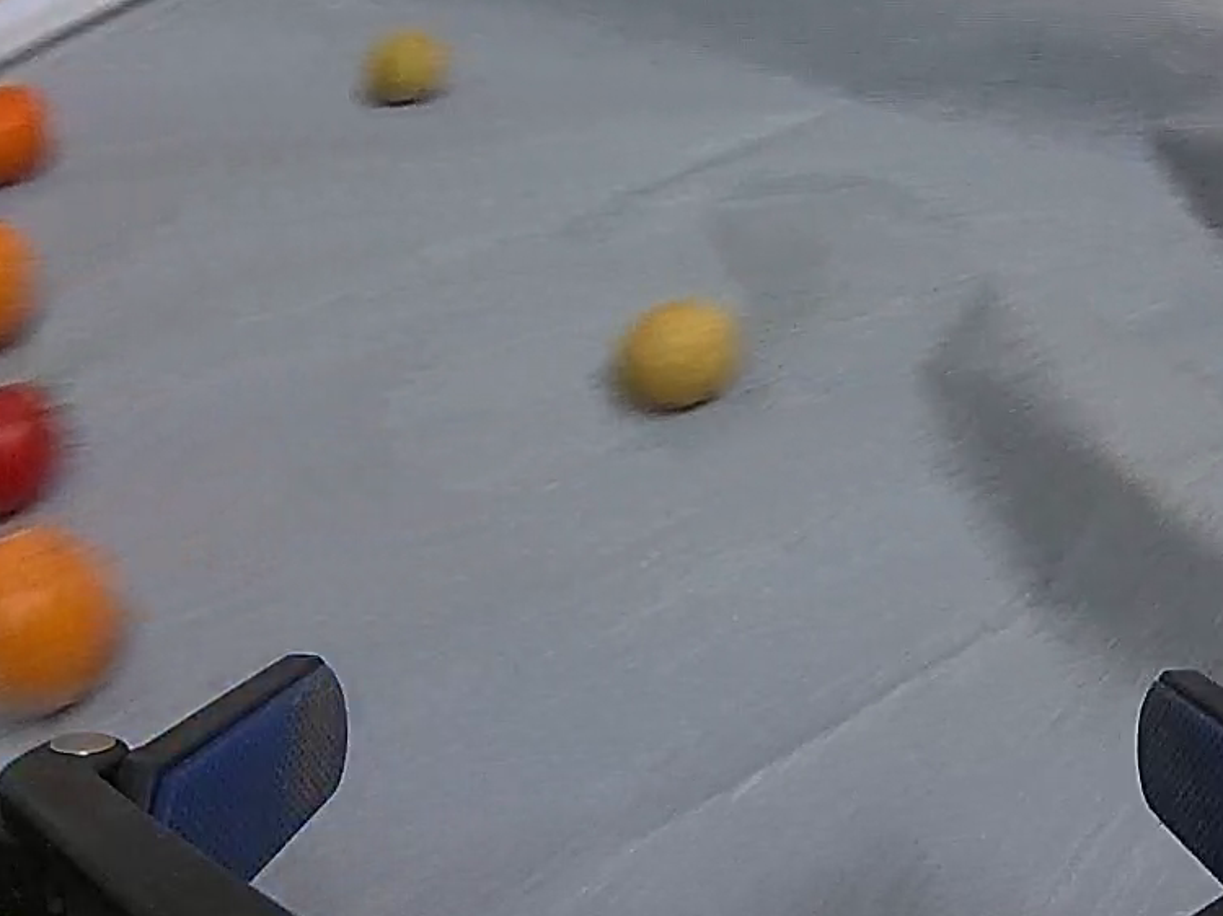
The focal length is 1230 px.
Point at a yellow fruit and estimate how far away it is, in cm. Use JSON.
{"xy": [677, 356], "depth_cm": 29.4}
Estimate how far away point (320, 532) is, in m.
0.271
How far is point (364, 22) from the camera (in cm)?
43.7
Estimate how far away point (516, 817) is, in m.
0.218
